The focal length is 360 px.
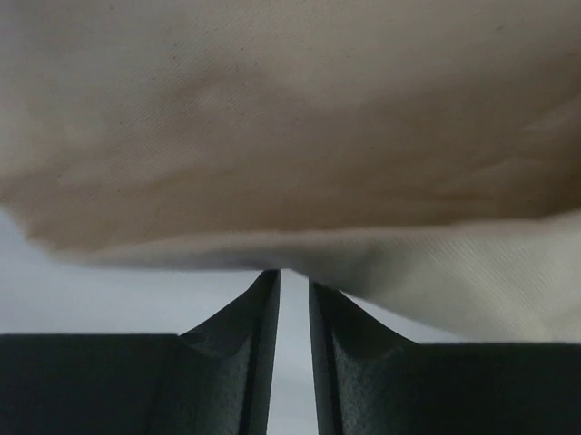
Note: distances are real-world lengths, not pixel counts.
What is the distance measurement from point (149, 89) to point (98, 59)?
0.045 feet

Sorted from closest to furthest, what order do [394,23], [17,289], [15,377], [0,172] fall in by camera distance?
[15,377], [394,23], [0,172], [17,289]

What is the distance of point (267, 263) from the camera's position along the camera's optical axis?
0.459 ft

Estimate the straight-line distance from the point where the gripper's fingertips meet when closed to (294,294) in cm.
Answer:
3.6

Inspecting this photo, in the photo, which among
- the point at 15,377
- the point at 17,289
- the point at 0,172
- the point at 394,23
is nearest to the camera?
the point at 15,377

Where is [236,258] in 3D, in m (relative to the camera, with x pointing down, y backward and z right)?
(0.015, -0.140, -0.024)

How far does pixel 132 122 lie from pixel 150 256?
2.27 inches

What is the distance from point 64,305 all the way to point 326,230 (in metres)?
0.145

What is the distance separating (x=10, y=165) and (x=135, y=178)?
4.1 cm

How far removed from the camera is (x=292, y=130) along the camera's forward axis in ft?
0.360

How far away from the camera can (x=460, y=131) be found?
110 mm

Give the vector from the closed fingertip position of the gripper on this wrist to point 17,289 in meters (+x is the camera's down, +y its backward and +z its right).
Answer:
(0.013, -0.019, -0.133)

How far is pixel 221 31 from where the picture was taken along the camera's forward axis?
3.42 inches

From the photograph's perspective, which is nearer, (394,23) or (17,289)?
(394,23)

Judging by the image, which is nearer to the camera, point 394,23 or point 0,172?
point 394,23

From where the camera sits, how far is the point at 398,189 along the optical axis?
0.402 ft

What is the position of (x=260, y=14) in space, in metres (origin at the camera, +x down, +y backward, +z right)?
(-0.049, -0.084, -0.009)

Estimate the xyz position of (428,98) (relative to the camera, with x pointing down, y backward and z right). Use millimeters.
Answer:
(-36, -103, 39)

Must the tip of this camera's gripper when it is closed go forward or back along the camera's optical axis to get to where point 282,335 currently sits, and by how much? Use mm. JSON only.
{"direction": "forward", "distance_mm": 65}

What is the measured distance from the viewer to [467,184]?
0.396 ft

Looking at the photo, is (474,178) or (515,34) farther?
(474,178)

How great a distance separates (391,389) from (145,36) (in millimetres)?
94

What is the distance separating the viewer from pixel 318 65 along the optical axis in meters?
0.094

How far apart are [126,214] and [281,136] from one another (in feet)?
0.223

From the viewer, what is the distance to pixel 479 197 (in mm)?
122

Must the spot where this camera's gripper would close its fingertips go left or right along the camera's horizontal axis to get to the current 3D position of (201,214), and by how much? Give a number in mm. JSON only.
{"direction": "left", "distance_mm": 34}

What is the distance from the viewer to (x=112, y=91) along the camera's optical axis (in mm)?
99
